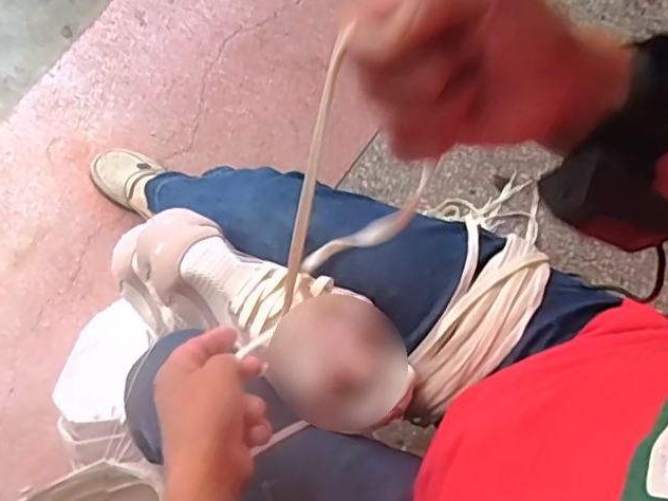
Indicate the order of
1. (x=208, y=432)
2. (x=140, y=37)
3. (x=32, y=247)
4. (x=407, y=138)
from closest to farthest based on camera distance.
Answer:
(x=407, y=138)
(x=208, y=432)
(x=32, y=247)
(x=140, y=37)

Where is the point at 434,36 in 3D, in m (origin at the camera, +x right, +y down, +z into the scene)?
(0.040, -0.085, 0.245)

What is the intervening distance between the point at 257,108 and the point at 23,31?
0.47 meters

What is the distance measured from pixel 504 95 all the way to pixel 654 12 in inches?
42.76

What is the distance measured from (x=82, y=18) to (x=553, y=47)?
1062 millimetres

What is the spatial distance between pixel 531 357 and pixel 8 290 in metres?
0.79

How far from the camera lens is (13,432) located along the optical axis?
0.87m

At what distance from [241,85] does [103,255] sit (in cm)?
36.5

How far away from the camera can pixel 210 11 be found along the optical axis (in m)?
1.08

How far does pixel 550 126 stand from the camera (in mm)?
292

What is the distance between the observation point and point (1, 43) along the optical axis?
3.570 ft

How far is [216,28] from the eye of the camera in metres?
1.07

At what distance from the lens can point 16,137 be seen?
3.281 feet

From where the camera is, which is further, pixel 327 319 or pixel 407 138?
pixel 327 319

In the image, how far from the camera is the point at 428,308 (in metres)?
0.50

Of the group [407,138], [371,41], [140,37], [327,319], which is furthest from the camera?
[140,37]

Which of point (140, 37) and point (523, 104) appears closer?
point (523, 104)

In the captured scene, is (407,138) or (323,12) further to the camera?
(323,12)

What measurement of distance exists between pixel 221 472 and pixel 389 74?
0.746 feet

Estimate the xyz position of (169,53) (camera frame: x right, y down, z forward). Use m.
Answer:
(-0.285, -0.342, 1.054)

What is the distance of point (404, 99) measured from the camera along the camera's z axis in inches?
10.19

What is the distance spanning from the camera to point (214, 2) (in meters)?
1.09

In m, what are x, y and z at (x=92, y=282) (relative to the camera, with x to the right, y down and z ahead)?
(-0.368, 0.049, 0.921)
